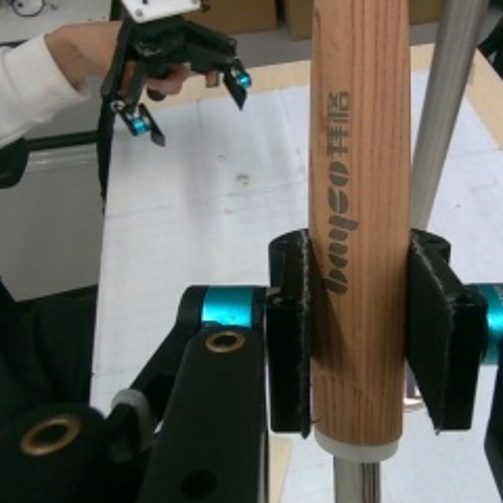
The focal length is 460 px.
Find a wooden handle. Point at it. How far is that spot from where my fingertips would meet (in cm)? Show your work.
Where the fingertips would meet: at (344, 277), depth ≈ 11.2 cm
Wooden handle: at (359, 183), depth ≈ 8.9 cm
Ahead = object depth − fingertip depth = 8.9 − 11.2 = -2.3 cm
Right of the fingertips ≈ 0.1 cm
Down from the fingertips ≈ -2.0 cm
Distance = √(ahead² + right² + down²) = √((-2.3)² + 0.1² + (-2.0)²) = 3.0 cm
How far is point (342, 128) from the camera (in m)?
0.088
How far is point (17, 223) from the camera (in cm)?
137.2
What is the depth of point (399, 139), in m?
0.089
